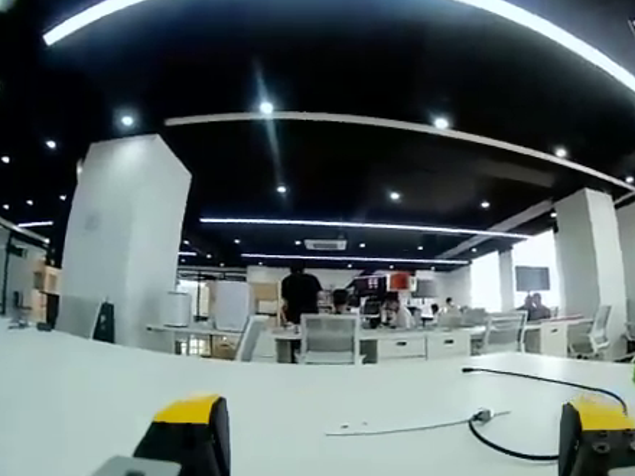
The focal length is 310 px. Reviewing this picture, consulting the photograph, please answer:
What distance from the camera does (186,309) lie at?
2.399 metres

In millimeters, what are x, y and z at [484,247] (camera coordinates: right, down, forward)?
(3436, 166, 5654)

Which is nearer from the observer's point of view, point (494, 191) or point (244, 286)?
point (244, 286)

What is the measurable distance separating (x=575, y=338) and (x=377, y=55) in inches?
145.27

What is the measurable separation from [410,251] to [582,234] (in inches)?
132.54

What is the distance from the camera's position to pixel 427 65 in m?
2.287

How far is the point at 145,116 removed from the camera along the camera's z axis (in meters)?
2.874

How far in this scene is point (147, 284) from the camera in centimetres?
257.9

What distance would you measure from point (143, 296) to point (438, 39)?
337.8cm

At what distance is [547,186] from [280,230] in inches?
192.87

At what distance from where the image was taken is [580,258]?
3117mm

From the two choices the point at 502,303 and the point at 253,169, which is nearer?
the point at 253,169

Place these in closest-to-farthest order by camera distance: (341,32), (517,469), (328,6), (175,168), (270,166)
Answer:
1. (517,469)
2. (328,6)
3. (341,32)
4. (175,168)
5. (270,166)

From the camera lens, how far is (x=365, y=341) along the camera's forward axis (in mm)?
2500

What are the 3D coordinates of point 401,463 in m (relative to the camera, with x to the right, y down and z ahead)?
(0.081, 0.255, 0.265)

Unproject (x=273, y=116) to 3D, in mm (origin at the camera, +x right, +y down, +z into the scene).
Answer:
(-461, -1147, 2729)

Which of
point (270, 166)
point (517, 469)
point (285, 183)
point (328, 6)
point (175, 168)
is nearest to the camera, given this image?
point (517, 469)

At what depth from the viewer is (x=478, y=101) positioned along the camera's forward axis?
2.590 m

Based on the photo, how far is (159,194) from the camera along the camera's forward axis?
9.138 ft

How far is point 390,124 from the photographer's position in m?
2.787

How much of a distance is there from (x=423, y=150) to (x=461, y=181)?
3.374 feet

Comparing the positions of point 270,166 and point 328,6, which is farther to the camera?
point 270,166

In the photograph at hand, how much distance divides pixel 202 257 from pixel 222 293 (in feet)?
14.167
